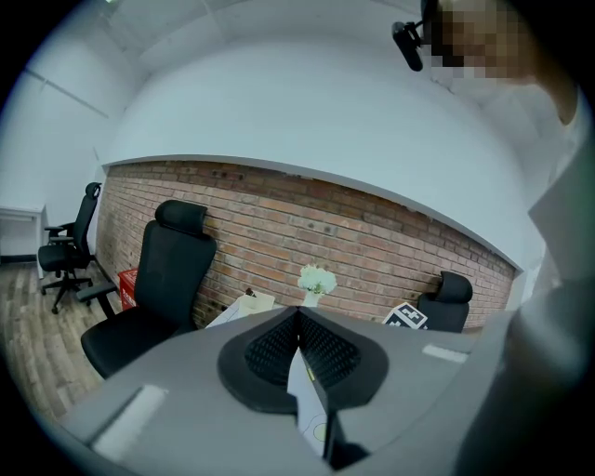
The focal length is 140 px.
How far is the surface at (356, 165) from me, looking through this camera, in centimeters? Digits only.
54.9
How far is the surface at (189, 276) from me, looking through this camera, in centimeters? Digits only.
61.0
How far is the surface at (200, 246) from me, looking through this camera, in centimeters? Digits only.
65.5
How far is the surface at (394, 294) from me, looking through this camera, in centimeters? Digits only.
65.6
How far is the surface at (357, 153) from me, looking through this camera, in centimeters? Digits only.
54.9
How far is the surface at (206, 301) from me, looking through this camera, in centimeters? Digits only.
73.9
